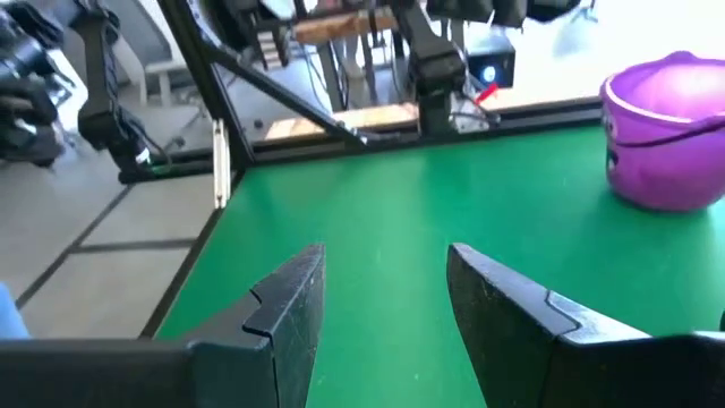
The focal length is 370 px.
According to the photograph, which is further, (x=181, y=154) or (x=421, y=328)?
(x=181, y=154)

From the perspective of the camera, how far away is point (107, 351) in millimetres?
36

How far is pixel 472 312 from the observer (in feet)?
0.288

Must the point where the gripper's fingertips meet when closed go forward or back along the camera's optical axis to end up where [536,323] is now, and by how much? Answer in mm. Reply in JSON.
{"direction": "back", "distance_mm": 46}

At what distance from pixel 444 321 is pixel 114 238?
0.622 m

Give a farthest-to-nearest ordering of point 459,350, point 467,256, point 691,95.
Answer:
point 691,95 → point 459,350 → point 467,256

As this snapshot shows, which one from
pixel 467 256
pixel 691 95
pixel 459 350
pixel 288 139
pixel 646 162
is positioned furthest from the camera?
pixel 288 139

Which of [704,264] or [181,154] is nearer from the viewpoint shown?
[704,264]

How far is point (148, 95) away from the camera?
2.667 m

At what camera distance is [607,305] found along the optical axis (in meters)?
0.351

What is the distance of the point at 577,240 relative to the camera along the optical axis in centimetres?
41.6

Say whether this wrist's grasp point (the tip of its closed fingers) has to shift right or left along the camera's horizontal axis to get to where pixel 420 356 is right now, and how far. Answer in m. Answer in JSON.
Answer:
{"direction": "right", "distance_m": 0.047}

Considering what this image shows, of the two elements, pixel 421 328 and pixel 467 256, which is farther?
pixel 421 328

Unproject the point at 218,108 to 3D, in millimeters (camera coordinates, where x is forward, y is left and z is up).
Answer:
(648, 251, 165)

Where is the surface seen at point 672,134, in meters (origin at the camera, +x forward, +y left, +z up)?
(0.347, -0.297, 0.064)

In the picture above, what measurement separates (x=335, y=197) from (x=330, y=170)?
80 millimetres

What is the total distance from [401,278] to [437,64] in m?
0.327

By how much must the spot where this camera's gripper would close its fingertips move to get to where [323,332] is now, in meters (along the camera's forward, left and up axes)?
(0.282, 0.050, -0.120)

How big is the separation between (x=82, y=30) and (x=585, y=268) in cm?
92.0

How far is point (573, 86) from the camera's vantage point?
2.249ft

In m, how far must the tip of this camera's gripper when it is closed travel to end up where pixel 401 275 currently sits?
0.327

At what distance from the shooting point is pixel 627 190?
0.433 m

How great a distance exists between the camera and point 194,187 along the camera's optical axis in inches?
28.92

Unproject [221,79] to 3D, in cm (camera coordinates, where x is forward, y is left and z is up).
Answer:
(62.8, 23.7, 20.8)

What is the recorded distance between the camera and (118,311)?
1.715 ft

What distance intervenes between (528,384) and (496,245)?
390 mm

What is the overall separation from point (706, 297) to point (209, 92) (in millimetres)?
706
